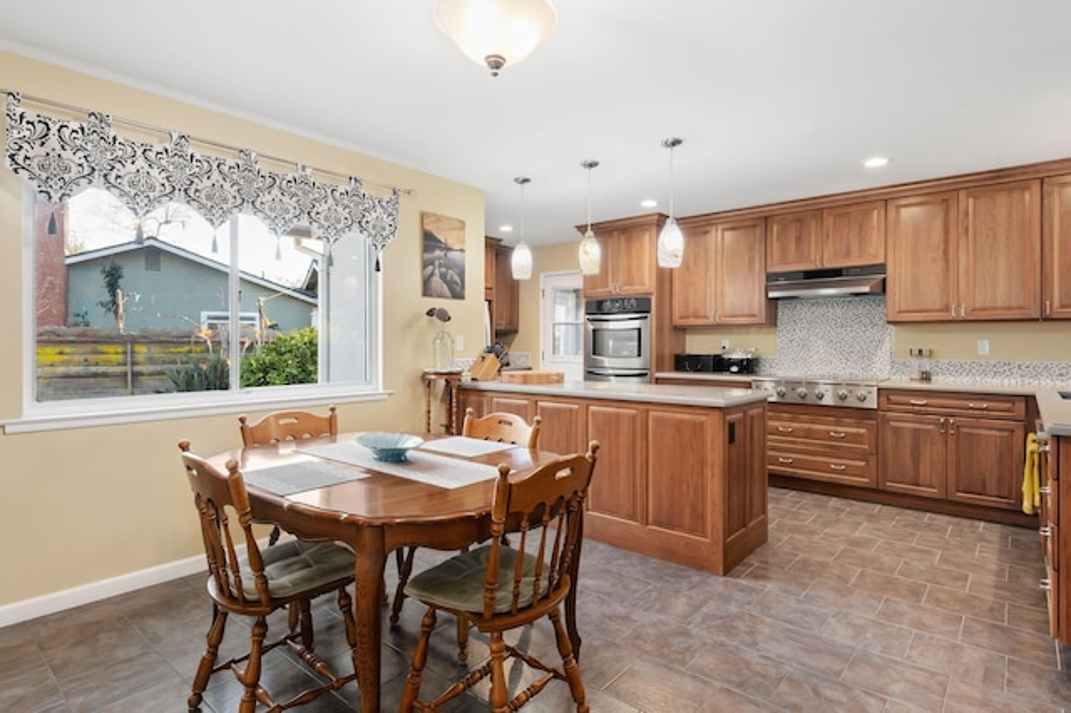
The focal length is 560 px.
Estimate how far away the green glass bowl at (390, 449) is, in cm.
220.3
